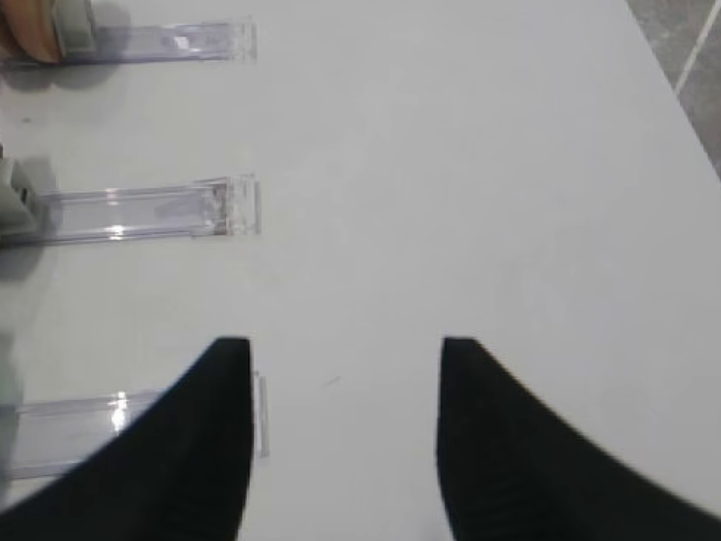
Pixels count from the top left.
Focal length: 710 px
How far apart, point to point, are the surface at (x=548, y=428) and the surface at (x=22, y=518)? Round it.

2 in

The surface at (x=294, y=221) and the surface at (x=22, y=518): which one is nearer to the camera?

Looks like the surface at (x=22, y=518).

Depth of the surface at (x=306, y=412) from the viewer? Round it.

12 in.

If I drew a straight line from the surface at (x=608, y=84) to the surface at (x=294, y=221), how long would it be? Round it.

The distance is about 9 in.

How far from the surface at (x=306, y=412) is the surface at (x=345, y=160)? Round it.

roughly 6 in

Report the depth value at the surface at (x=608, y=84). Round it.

It's 17 in away.

